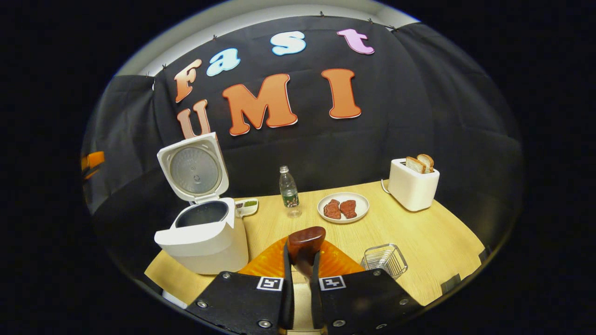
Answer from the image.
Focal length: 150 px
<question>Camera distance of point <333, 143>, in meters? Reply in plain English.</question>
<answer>Looking through the camera, point <333, 143> is about 0.695 meters away.</answer>
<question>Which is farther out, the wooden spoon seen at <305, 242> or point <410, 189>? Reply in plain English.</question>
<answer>Depth comparison of the wooden spoon seen at <305, 242> and point <410, 189>: the farther is point <410, 189>.</answer>
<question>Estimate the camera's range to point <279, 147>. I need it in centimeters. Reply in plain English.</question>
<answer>Point <279, 147> is at a depth of 72.9 centimeters.</answer>
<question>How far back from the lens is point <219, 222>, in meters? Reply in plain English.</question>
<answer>From where the picture was taken, point <219, 222> is about 0.283 meters away.</answer>
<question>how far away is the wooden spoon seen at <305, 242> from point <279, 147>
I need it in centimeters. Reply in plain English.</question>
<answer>distance from point <279, 147> to the wooden spoon seen at <305, 242> is roughly 66.6 centimeters</answer>
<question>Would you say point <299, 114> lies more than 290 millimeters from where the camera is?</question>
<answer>Yes.</answer>
